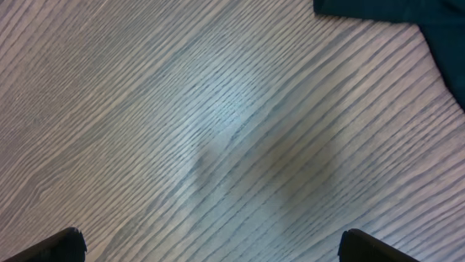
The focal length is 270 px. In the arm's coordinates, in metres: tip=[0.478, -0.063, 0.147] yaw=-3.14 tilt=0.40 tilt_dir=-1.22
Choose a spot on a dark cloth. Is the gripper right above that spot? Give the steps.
Dark cloth: at (446, 13)
Going straight down, the gripper lands at: (236, 172)
Error right in the picture ≈ 0.159 m
Error up in the picture ≈ 0.131 m
Picture right, in the arm's axes = (cos(yaw), sin(yaw)) = (cos(-3.14), sin(-3.14)) = (-1.000, -0.002)
Picture up, in the arm's axes = (-sin(yaw), cos(yaw)) = (0.002, -1.000)
Move = error right × picture right + error up × picture up = 0.159 × (-1.000, -0.002) + 0.131 × (0.002, -1.000) = (-0.159, -0.131) m
New position = tip + move = (0.478, -0.063) + (-0.159, -0.131) = (0.319, -0.194) m
Length of the move = √((-0.159)² + (-0.131)²) = 0.206 m
Lined up (within 0.02 m)? 0.206 ≥ 0.02, so no
